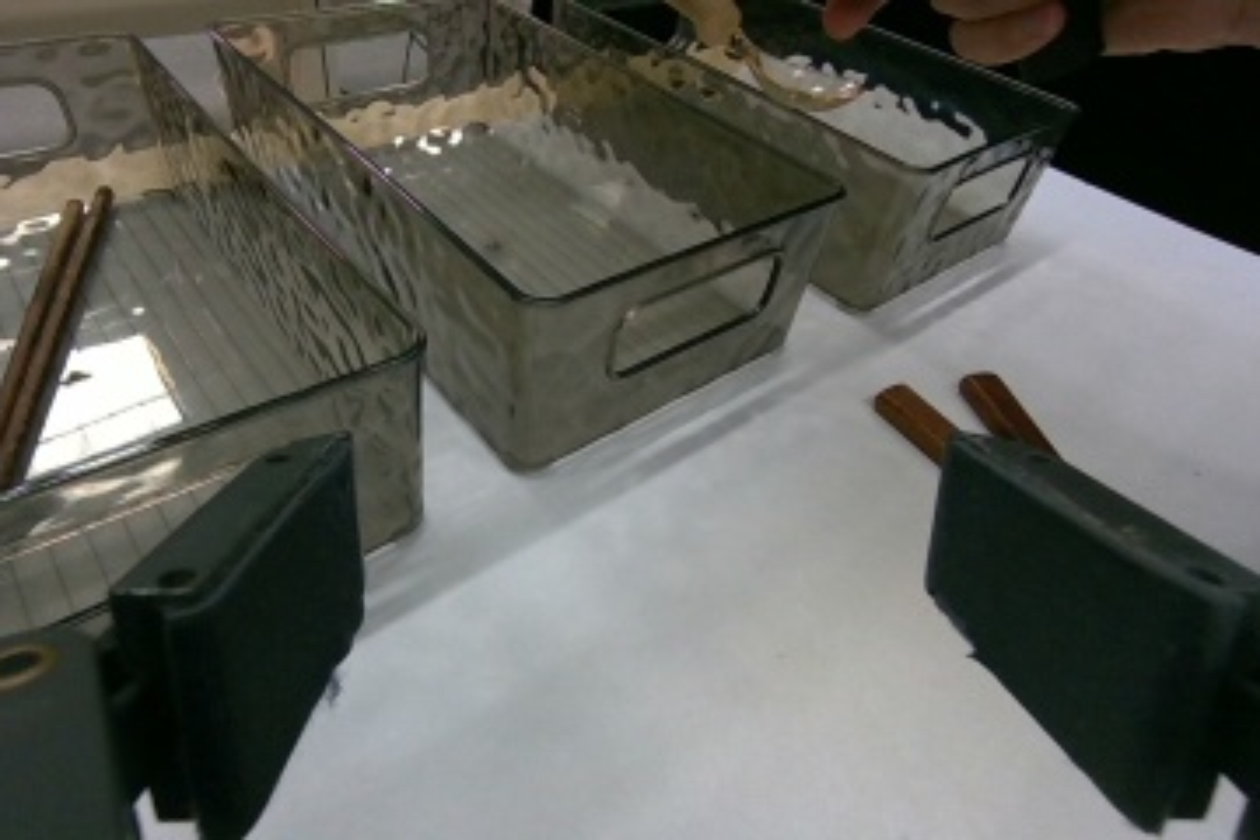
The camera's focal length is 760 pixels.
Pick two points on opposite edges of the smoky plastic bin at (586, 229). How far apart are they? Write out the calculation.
Real span ~ 27.2 cm
Edges: (225, 80), (744, 363)
Apparent span = sqrt((744 - 225)**2 + (363 - 80)**2) = 591 px
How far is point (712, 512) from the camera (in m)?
0.270
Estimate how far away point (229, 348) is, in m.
0.300
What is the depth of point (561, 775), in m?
0.199
